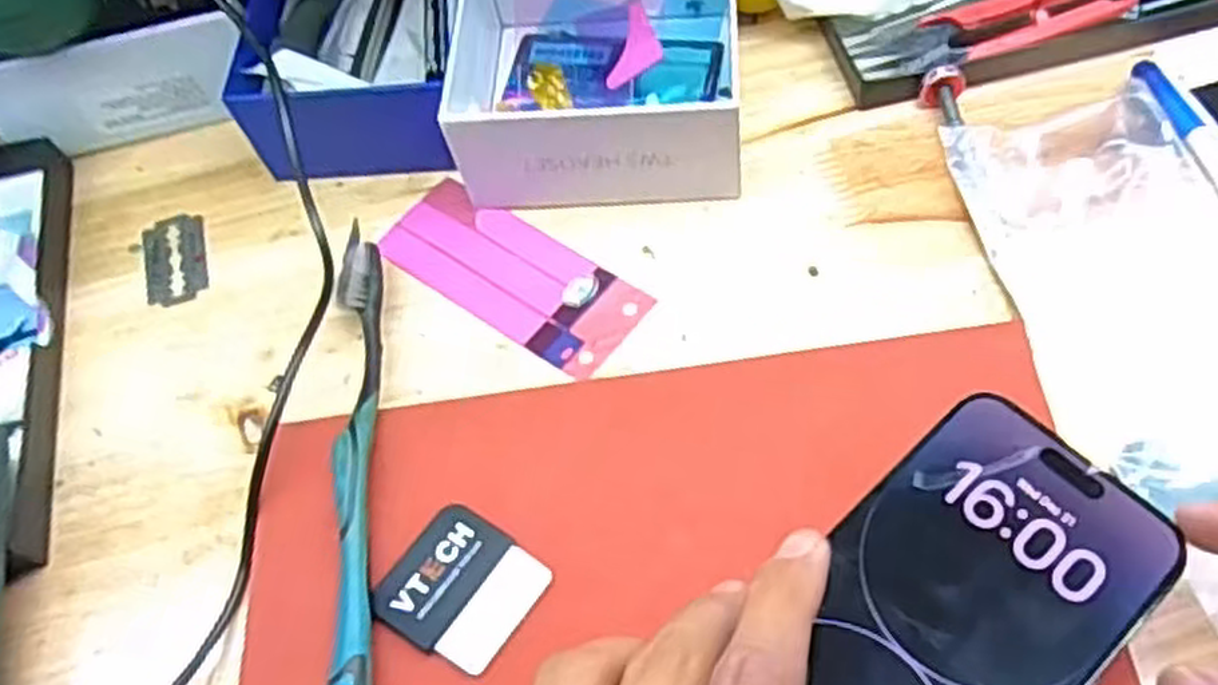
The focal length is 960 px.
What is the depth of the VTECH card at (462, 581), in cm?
28.0
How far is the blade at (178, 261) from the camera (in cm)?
36.1
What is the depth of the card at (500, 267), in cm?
34.5
